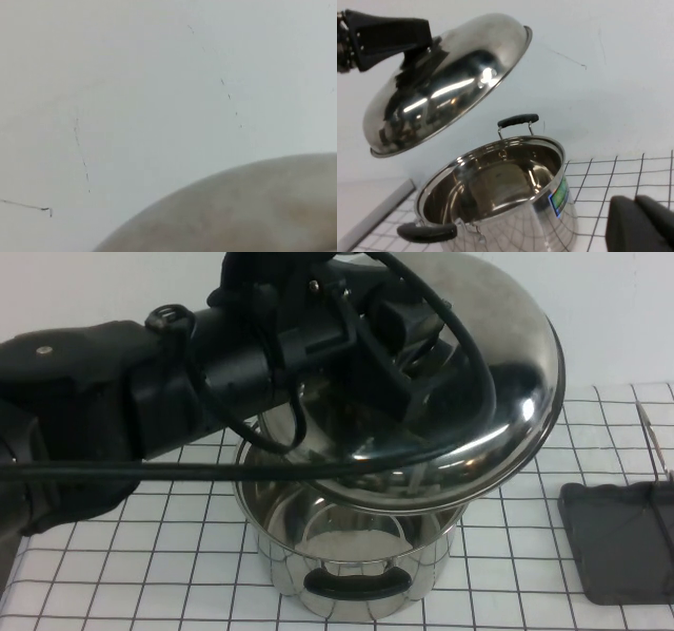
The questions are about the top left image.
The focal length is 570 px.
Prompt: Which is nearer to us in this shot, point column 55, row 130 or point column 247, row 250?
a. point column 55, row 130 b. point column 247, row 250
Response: b

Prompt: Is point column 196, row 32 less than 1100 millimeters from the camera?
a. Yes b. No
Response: a

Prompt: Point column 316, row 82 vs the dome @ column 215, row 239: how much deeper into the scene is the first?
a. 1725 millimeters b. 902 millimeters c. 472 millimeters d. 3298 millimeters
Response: c

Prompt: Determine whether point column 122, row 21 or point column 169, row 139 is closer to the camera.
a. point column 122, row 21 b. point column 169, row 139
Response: a

